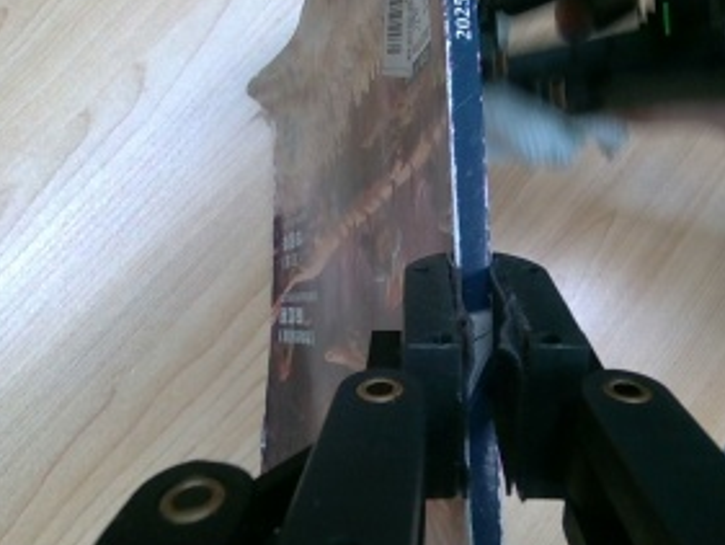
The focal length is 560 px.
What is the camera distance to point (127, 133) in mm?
272

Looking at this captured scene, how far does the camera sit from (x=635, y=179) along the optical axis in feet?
1.00

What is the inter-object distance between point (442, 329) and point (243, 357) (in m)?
0.20

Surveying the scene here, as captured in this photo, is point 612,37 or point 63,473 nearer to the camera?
point 612,37

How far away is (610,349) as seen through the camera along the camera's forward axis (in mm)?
292

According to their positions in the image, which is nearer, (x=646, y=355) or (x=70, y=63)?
(x=70, y=63)

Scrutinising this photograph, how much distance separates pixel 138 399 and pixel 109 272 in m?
0.06

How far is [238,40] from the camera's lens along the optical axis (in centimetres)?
28.3

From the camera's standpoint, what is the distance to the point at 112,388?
0.852ft

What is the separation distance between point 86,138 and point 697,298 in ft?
1.08

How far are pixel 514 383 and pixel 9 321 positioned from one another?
249 mm

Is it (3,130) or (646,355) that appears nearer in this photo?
(3,130)

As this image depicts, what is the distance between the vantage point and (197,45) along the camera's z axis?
28.0 cm

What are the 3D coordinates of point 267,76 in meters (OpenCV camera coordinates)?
(-0.046, -0.097, 0.280)

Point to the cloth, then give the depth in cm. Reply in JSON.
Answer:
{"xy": [537, 135], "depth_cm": 20.1}

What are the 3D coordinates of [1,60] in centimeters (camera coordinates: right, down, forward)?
(-16.2, -9.6, 26.8)

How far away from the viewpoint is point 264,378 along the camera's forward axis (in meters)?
0.27

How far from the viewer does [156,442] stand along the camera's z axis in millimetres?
260
